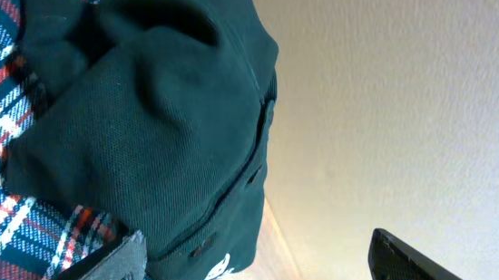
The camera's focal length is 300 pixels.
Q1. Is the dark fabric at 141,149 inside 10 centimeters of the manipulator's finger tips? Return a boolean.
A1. true

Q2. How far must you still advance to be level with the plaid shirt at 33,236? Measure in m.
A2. 0.028

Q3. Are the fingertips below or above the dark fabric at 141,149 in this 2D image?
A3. below

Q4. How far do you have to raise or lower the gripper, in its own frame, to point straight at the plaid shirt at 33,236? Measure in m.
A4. down: 0.025

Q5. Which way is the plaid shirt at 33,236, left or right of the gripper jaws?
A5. left

